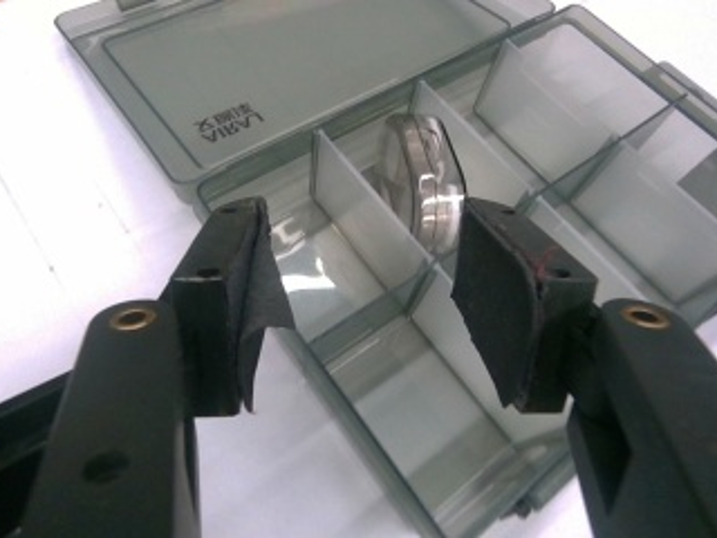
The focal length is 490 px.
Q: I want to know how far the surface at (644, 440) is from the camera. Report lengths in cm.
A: ~6.4 centimeters.
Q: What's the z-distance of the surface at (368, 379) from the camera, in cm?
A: ~27.0 centimeters.
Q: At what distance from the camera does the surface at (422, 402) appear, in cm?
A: ~27.2 centimeters.
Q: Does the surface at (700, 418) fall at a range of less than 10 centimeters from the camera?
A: Yes.
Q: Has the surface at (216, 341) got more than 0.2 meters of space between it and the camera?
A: No.
